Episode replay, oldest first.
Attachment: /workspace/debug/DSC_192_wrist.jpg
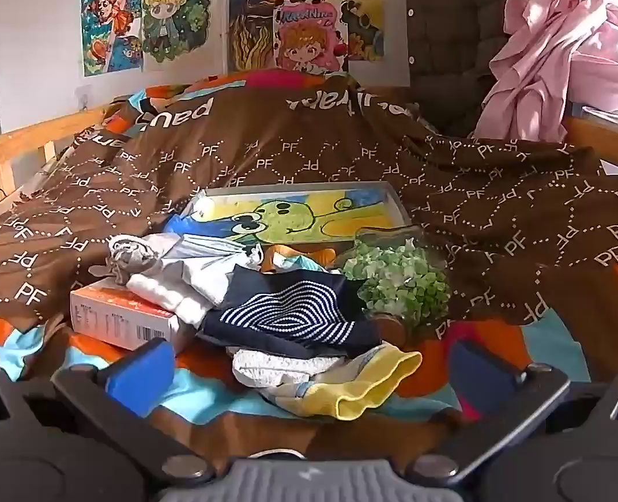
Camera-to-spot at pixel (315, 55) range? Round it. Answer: 131 centimeters
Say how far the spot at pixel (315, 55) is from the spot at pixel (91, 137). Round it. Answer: 76 centimeters
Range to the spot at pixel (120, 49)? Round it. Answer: 130 centimeters
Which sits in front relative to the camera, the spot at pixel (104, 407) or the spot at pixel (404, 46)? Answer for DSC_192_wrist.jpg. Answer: The spot at pixel (104, 407)
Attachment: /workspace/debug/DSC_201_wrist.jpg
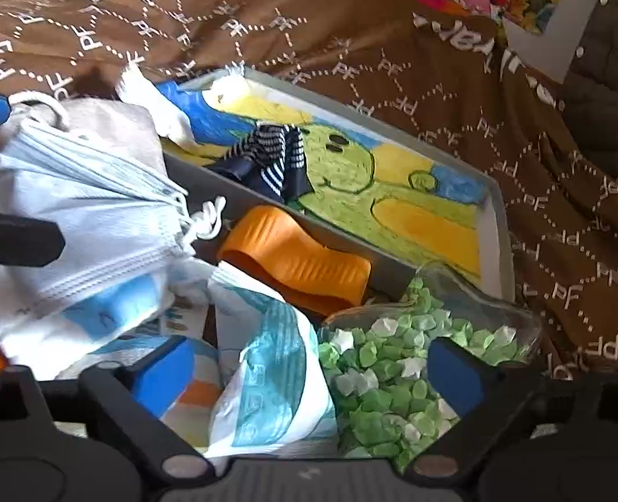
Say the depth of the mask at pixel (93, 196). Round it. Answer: 17 centimeters
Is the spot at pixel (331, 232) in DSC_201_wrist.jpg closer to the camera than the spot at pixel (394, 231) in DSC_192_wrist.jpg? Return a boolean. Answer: True
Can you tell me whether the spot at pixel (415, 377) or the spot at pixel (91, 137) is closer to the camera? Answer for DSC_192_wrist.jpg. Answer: The spot at pixel (415, 377)
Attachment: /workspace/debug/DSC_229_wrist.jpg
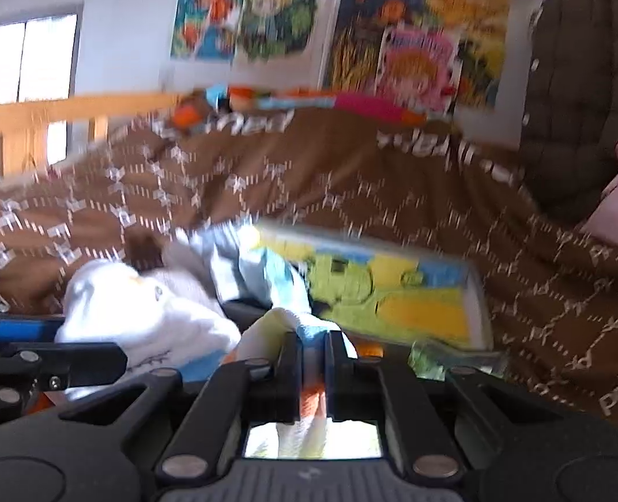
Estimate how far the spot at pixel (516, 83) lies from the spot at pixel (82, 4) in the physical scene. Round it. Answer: 163 centimeters
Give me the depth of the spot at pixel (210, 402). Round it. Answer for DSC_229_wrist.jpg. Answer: 8 centimeters
